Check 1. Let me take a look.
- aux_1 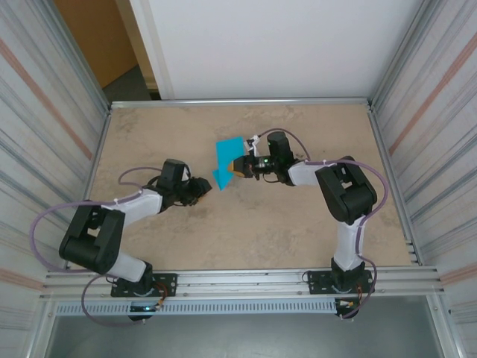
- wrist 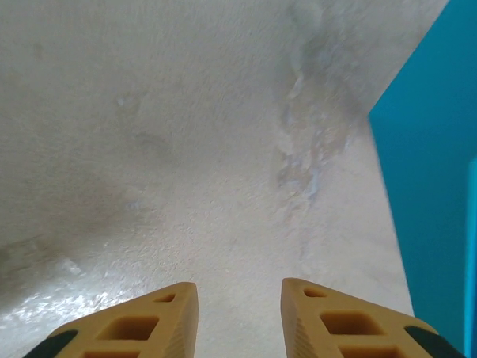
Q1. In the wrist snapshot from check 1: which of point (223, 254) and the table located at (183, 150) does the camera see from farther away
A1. point (223, 254)

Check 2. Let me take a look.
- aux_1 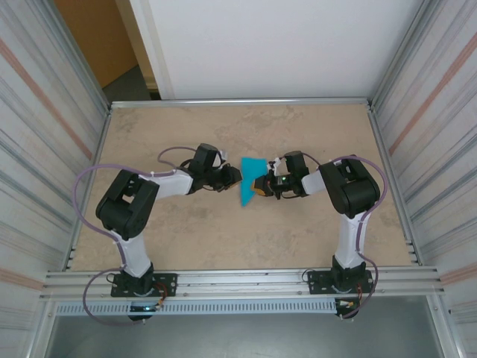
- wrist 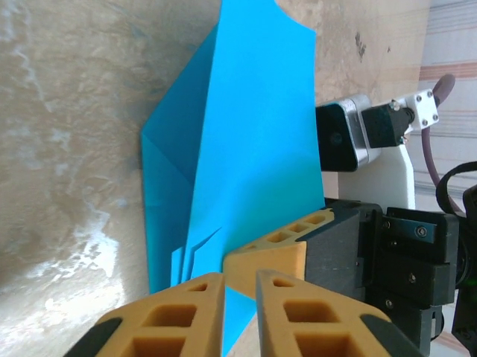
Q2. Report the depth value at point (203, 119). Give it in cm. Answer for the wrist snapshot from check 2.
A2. 11.8 centimetres

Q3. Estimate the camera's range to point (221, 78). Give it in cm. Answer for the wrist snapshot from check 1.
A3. 12.4 centimetres

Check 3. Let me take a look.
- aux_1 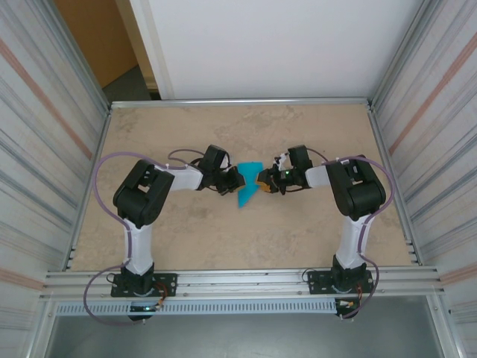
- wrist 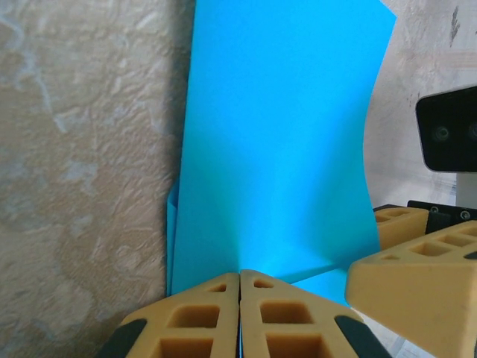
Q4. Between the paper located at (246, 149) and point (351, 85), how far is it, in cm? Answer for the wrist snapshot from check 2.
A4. 18.8 centimetres

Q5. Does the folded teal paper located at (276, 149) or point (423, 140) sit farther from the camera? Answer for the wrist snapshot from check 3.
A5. point (423, 140)

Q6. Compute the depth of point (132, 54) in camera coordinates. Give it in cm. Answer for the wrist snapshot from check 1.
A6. 9.8 centimetres

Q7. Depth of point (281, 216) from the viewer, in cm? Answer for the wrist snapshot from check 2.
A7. 15.3 centimetres

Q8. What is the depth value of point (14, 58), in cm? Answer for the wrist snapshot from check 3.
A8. 4.2 centimetres

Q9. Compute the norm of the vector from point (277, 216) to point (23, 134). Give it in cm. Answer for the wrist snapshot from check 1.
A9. 12.5 centimetres

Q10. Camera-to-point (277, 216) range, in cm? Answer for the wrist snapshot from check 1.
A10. 17.1 centimetres

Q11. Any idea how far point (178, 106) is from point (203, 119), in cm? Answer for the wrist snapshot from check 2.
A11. 1.1 centimetres

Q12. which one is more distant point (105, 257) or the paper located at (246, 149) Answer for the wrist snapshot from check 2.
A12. the paper located at (246, 149)

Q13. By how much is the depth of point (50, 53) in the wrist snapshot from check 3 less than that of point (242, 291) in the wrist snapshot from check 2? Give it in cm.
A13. 9.0 centimetres

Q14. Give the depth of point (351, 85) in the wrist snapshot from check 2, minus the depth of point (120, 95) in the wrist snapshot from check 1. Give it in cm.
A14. 17.5 centimetres

